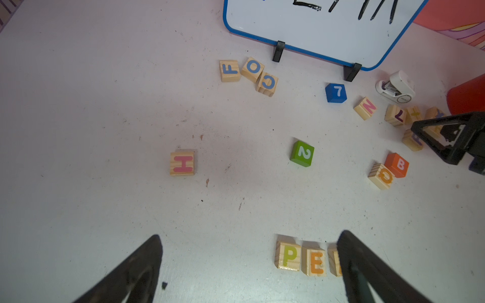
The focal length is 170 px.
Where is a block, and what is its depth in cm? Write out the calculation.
Location: (288, 251)
Edges: (275, 254), (300, 258)
Apparent span = √((300 - 275)² + (258 - 254)²) = 25 px
Real span ≈ 3.4 cm
Depth = focal length · real span / apparent span = 170 · 3.4 / 25 = 23.1 cm
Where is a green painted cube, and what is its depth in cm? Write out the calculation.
Location: (302, 154)
Edges: (299, 164), (305, 143)
Apparent span = √((305 - 299)² + (164 - 143)²) = 22 px
Real span ≈ 3.3 cm
Depth = focal length · real span / apparent span = 170 · 3.3 / 22 = 25.5 cm
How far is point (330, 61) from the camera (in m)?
0.342
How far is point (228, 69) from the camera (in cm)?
27.6
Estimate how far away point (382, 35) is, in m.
0.287
